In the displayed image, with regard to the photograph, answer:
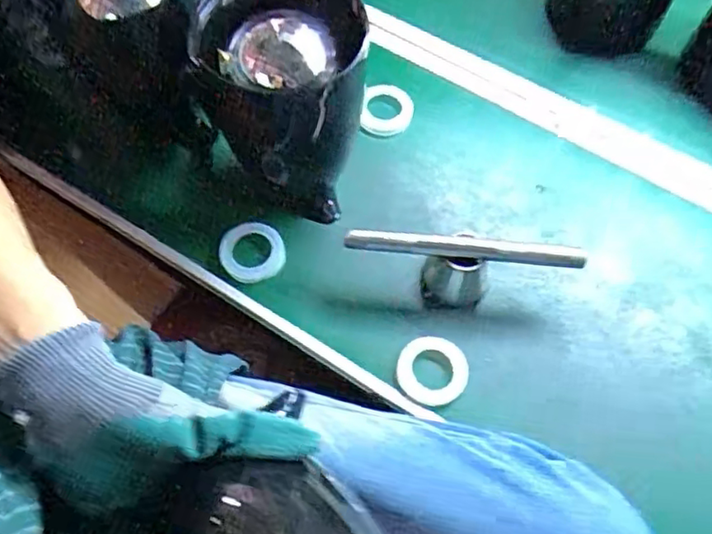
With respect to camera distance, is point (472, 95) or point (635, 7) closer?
point (472, 95)

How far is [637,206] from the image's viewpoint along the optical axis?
624 millimetres

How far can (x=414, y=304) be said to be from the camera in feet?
1.882

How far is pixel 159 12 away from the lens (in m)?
0.499

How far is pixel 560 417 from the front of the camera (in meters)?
0.526

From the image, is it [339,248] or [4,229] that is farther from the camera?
[339,248]

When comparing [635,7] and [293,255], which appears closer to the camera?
[293,255]

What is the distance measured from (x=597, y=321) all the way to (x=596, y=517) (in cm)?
21.1

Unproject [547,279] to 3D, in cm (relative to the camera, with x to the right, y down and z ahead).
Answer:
(17.8, 1.2, 57.9)

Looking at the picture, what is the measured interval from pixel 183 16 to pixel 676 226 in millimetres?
496

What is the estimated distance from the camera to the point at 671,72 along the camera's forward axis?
2.302 feet

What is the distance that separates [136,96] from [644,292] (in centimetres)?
49.4

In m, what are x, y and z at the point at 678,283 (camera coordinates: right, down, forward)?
(0.299, 0.015, 0.579)

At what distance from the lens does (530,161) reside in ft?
2.103

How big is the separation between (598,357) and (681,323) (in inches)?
3.31

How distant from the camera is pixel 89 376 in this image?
0.330 metres

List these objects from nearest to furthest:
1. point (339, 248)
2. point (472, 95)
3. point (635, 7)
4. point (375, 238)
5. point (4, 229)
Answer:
point (4, 229), point (375, 238), point (339, 248), point (472, 95), point (635, 7)

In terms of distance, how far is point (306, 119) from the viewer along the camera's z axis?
1.650ft

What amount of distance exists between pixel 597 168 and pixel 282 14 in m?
0.354

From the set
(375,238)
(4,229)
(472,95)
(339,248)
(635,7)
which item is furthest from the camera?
(635,7)

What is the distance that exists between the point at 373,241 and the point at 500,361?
15.6 cm

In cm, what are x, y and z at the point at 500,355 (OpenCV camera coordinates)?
(12.8, 7.8, 55.1)

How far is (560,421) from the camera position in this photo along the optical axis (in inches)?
20.67
